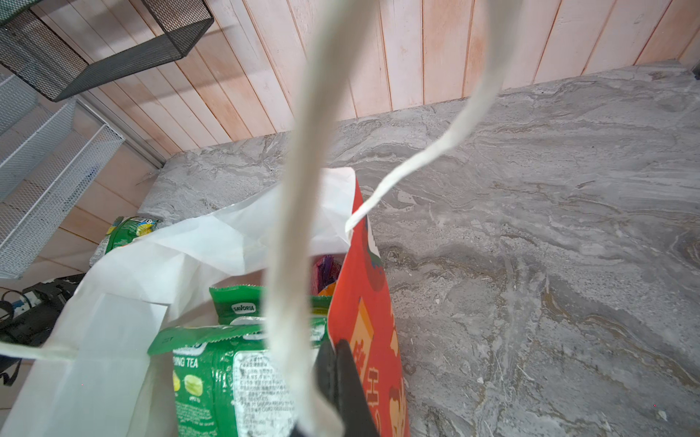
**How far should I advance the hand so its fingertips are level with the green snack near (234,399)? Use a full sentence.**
The remaining forward travel before the fingers are even with the green snack near (234,399) is 0.019 m.

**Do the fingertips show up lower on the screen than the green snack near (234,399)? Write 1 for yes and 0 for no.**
0.

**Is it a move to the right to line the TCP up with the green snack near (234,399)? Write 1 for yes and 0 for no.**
0

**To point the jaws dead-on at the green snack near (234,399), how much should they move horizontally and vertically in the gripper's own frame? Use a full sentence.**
The alignment correction needed for the green snack near (234,399) in the gripper frame is 0.054 m left and 0.064 m down.

